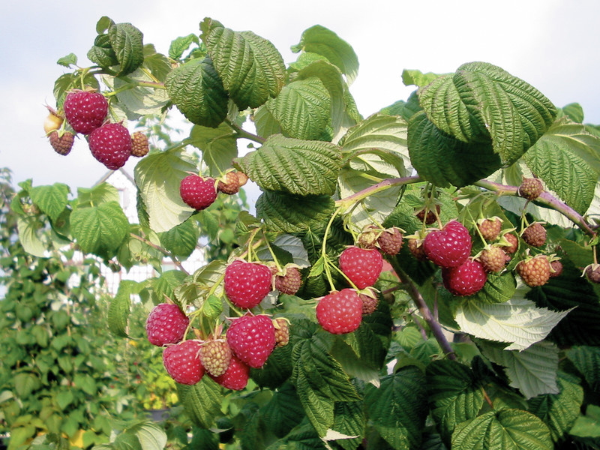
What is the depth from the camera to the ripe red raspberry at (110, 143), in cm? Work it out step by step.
Opposite edges: (109, 122), (110, 169)
True size across the line of sight ≈ 2.7 cm
Size in pixels = √((110 − 109)² + (169 − 122)²) = 47 px
Focal length ≈ 570 px
Depth = focal length × true size / size in pixels = 570 × 2.7 / 47 = 32.7 cm
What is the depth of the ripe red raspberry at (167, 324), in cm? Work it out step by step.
Opposite edges: (162, 303), (162, 346)
True size across the line of sight ≈ 2.2 cm
Size in pixels = 346 − 303 = 43 px
Depth = focal length × true size / size in pixels = 570 × 2.2 / 43 = 29.2 cm
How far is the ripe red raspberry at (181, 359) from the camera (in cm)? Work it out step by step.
Opposite edges: (187, 339), (187, 385)
True size across the line of sight ≈ 2.2 cm
Size in pixels = 385 − 339 = 46 px
Depth = focal length × true size / size in pixels = 570 × 2.2 / 46 = 27.3 cm
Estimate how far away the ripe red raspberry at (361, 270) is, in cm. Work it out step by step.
Opposite edges: (339, 266), (383, 266)
True size across the line of sight ≈ 2.2 cm
Size in pixels = 383 − 339 = 44 px
Depth = focal length × true size / size in pixels = 570 × 2.2 / 44 = 28.5 cm
